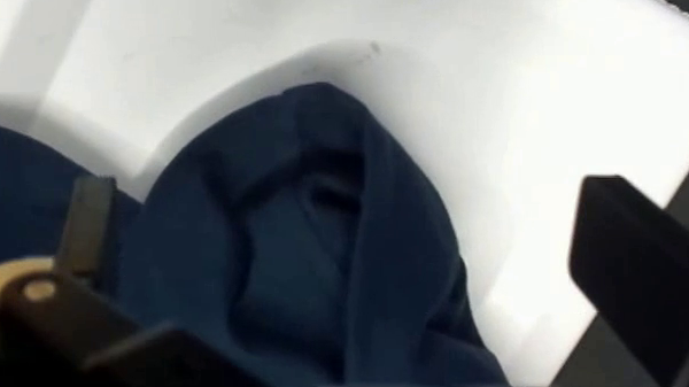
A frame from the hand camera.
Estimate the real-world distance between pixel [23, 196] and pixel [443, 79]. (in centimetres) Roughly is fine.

15 centimetres

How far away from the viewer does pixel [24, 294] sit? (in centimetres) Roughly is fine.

11 centimetres

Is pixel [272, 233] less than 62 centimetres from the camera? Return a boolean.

true

